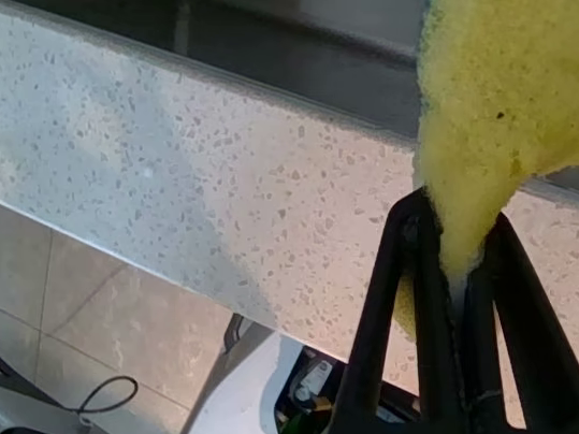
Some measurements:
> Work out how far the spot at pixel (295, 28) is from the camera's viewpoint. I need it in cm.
~52.8 cm
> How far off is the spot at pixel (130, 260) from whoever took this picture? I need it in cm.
~35.2 cm
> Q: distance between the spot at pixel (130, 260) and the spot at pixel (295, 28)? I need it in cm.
~25.5 cm
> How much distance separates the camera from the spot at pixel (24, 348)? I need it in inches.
~71.9 in
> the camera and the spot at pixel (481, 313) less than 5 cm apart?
no
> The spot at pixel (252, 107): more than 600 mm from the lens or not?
no
